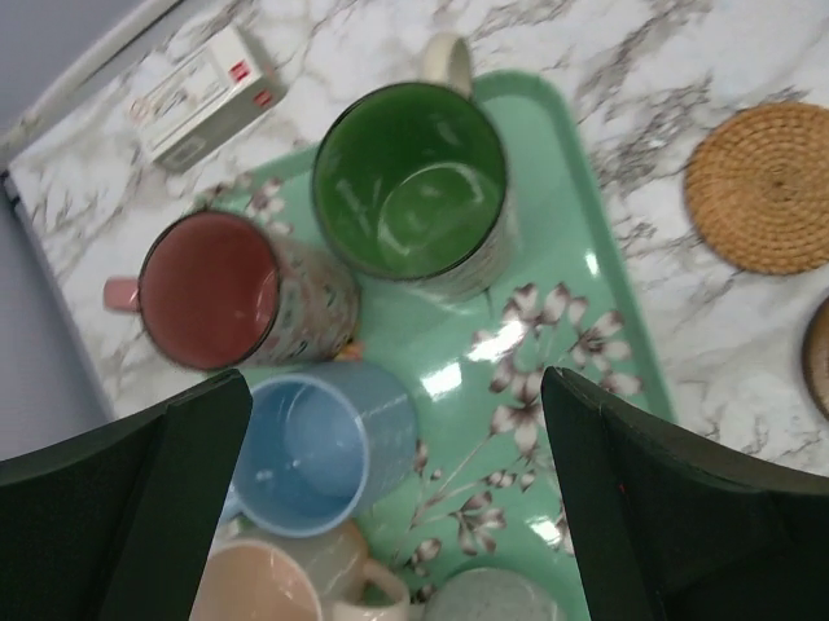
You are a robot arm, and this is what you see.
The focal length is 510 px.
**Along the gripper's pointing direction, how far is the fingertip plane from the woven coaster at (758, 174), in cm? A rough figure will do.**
Looking down the gripper's axis, the fingertips are behind the woven coaster at (758, 174) by 19 cm.

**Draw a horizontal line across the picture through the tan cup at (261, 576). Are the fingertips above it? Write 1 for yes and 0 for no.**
1.

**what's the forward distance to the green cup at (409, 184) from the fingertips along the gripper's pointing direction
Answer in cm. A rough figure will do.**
The along-axis distance from the fingertips to the green cup at (409, 184) works out to 21 cm.

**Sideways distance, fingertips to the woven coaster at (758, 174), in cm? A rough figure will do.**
To be in line with the woven coaster at (758, 174), the fingertips should slide 22 cm right.

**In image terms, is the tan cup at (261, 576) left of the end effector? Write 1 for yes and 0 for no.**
1

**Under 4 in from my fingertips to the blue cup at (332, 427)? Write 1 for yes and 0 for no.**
0

